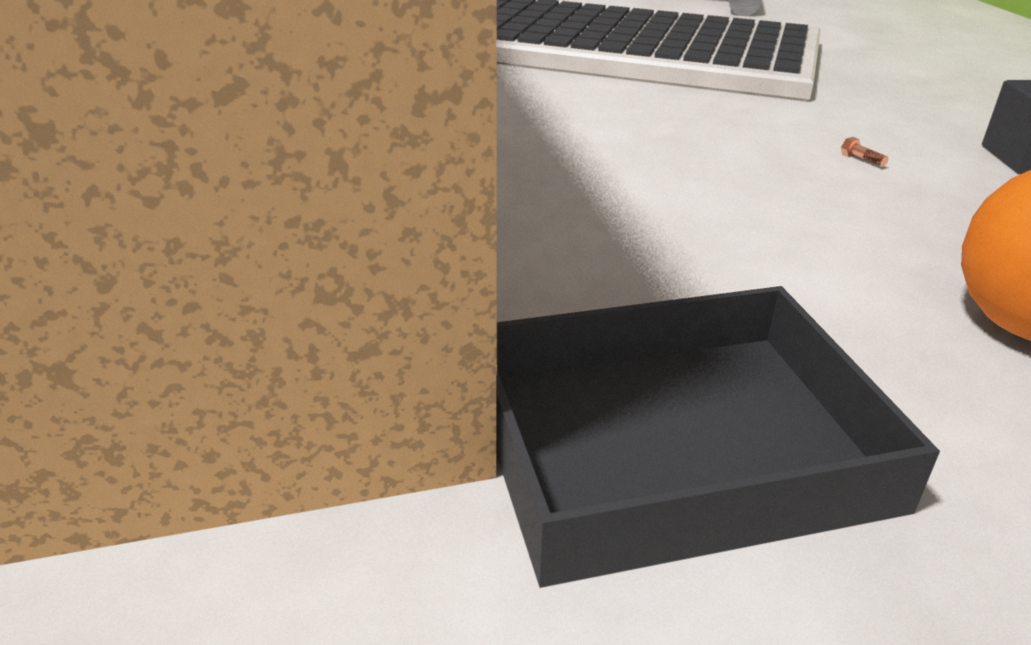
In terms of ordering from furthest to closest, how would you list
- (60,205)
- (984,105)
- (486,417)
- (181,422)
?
(984,105) → (486,417) → (181,422) → (60,205)

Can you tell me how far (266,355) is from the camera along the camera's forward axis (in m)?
0.20

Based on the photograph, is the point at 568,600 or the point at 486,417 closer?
the point at 568,600

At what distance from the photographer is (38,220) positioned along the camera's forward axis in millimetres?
169

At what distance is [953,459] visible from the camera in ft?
0.83

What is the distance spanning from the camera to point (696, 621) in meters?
0.20

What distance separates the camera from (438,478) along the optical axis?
23.9 centimetres

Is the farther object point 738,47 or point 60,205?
point 738,47

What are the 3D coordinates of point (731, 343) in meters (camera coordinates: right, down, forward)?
(0.078, 0.008, 0.296)

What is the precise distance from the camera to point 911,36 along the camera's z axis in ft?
2.11

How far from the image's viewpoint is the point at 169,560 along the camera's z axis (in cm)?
21.8

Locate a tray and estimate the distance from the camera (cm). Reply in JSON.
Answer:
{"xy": [692, 428], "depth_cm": 25.9}

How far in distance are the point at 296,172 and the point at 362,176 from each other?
0.56 inches

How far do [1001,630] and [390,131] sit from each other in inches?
7.49

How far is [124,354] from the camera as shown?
19.1 cm

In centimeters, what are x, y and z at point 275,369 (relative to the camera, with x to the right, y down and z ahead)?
(-5.9, 1.2, 20.4)

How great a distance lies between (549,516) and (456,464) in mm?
45

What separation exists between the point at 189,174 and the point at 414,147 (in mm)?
47
